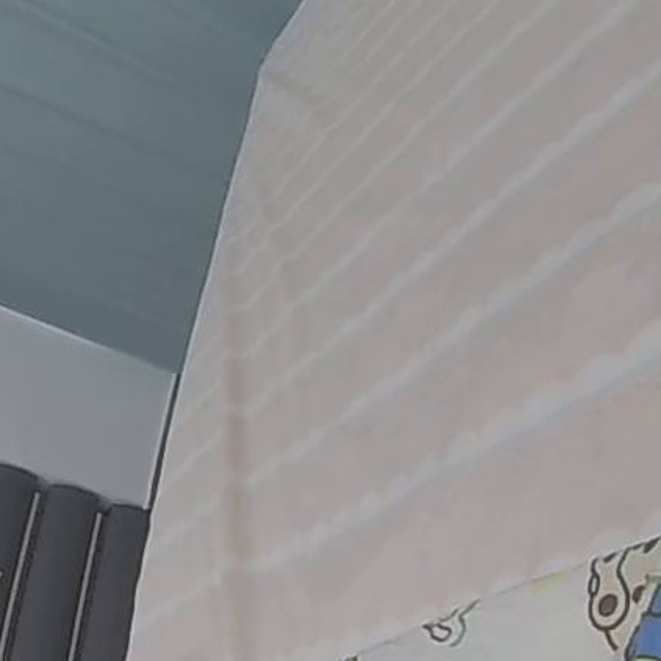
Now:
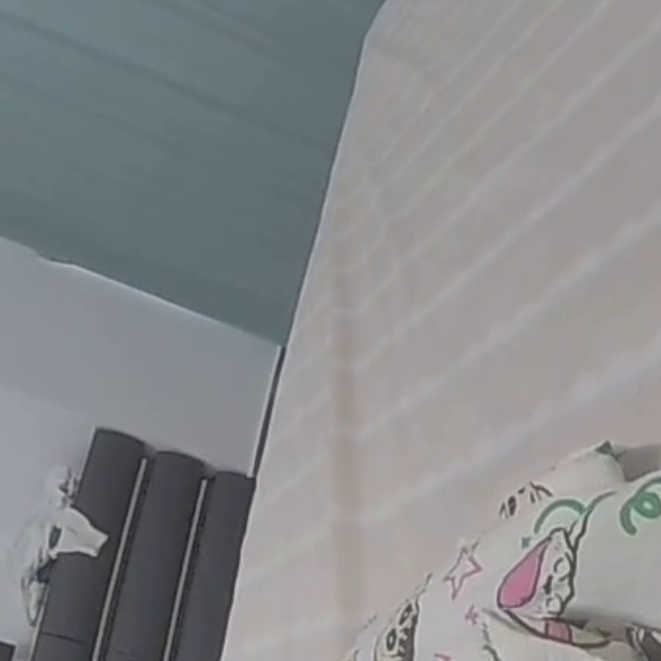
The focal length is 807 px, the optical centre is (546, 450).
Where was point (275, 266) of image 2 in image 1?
[162, 292]
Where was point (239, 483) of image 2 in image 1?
[134, 519]
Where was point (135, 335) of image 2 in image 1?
[26, 365]
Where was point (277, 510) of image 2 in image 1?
[171, 553]
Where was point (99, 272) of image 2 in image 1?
out of view
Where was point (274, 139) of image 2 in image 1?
[168, 167]
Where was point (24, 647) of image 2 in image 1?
out of view
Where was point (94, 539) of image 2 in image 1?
out of view
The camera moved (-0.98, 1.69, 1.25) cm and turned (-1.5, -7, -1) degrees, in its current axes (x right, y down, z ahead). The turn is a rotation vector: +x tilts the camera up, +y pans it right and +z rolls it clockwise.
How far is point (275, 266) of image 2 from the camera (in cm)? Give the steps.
Same point in image 1: (162, 292)
Lens distortion: too large to triangulate
Estimated depth ≈ 228.6 cm
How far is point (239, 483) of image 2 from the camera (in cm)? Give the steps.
Same point in image 1: (134, 519)
Lens distortion: too large to triangulate
Estimated depth ≈ 225.1 cm
